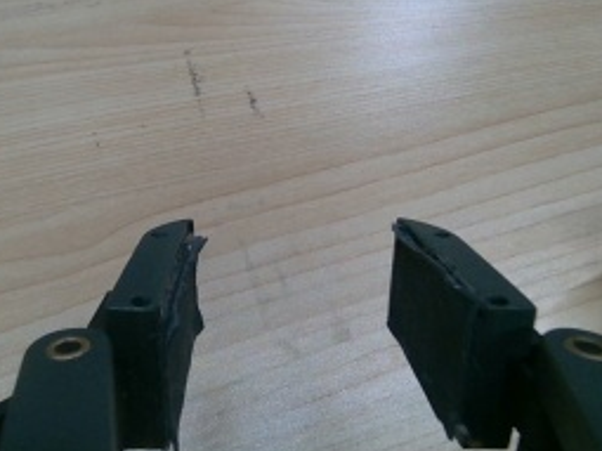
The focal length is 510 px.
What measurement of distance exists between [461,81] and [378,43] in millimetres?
40

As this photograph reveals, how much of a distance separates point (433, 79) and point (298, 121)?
0.063m

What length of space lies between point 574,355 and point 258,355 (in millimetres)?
96

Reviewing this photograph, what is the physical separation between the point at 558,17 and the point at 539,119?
2.78 inches

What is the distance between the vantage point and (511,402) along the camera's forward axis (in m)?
0.079

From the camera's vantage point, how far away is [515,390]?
7.8cm

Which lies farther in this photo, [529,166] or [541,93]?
[541,93]

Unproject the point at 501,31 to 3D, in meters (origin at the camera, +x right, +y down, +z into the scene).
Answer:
(0.089, -0.087, 0.243)

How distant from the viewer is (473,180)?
0.636ft

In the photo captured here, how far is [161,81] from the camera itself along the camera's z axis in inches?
8.27

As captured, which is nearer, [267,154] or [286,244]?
[286,244]

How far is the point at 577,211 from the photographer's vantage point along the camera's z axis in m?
0.190

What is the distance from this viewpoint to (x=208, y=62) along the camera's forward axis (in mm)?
219

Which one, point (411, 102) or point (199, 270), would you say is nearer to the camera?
point (199, 270)

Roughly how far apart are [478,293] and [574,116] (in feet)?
0.555

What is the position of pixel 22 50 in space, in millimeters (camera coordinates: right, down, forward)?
(-124, -78, 215)

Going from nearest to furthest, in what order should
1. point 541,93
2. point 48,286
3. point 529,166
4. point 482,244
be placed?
1. point 48,286
2. point 482,244
3. point 529,166
4. point 541,93

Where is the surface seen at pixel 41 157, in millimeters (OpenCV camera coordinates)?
(-98, -26, 184)

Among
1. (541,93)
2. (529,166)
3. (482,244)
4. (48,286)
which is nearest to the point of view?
(48,286)

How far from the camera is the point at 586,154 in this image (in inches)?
8.08

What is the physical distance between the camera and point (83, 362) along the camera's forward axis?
63 millimetres

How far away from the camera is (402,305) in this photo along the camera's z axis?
4.11 inches

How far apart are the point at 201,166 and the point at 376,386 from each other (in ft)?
0.319
